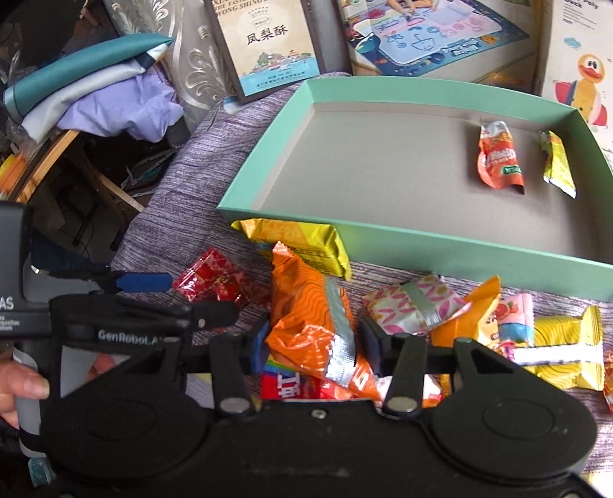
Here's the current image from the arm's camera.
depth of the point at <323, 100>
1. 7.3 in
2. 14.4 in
2.
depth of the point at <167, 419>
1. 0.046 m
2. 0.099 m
1.
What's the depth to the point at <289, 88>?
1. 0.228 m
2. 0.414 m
2.
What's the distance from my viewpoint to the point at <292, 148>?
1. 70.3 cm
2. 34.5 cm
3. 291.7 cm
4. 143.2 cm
2.
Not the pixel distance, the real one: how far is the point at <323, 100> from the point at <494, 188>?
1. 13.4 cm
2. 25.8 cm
2.
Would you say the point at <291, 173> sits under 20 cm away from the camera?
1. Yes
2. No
2.
